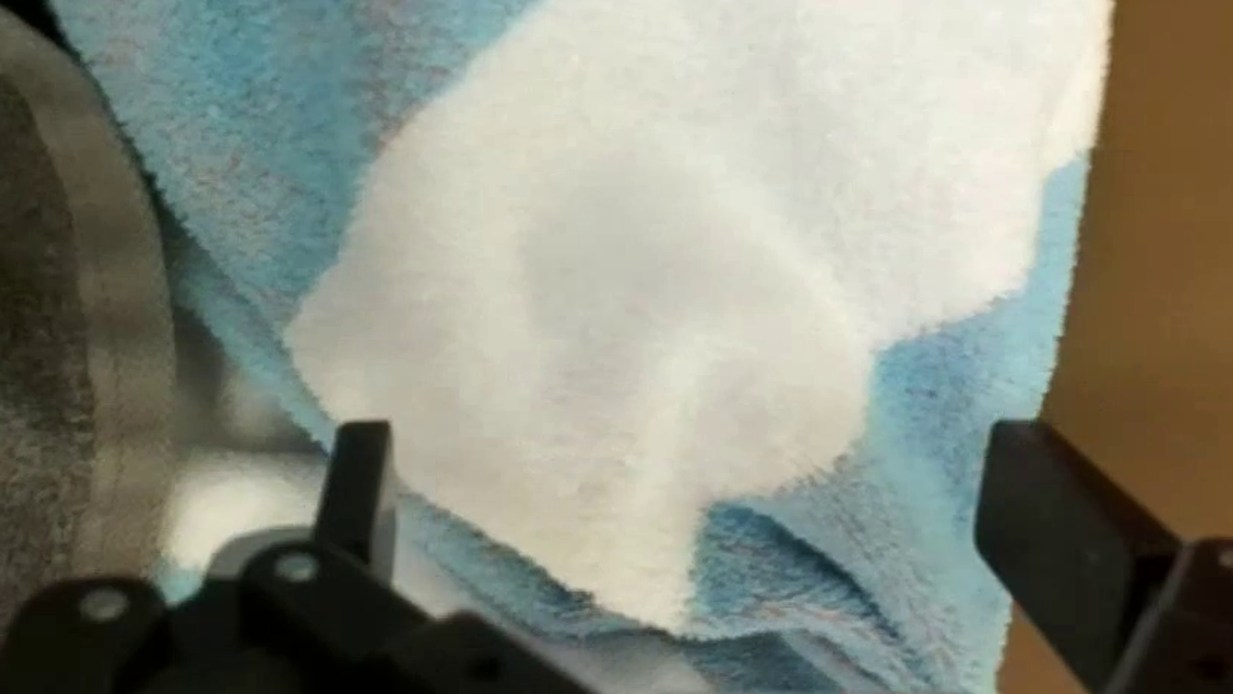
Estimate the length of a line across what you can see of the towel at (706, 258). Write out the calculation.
Actual size ≈ 19.6 cm
Endpoints: (174, 258), (1072, 258)
Apparent size = 1072 - 174 = 898 px
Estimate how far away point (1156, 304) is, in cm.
25.4
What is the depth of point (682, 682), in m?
0.24
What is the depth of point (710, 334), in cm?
19.3
